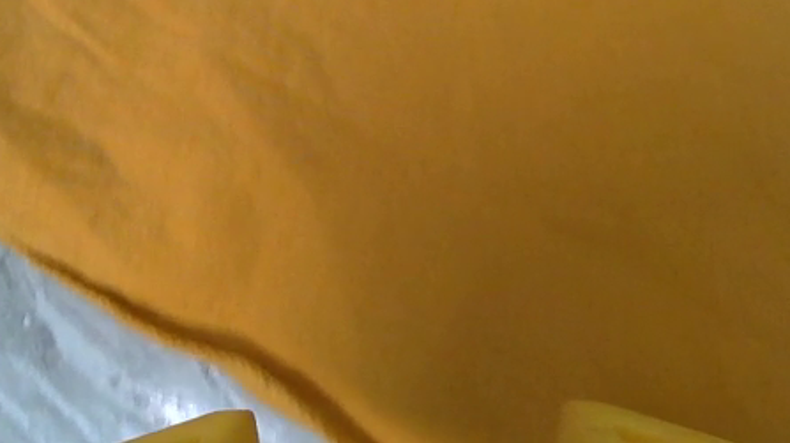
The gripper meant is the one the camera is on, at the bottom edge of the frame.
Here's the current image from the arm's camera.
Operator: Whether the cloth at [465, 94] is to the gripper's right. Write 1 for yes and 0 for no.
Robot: 1
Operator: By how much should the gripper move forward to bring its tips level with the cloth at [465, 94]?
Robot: 2.4 in along the approach axis.
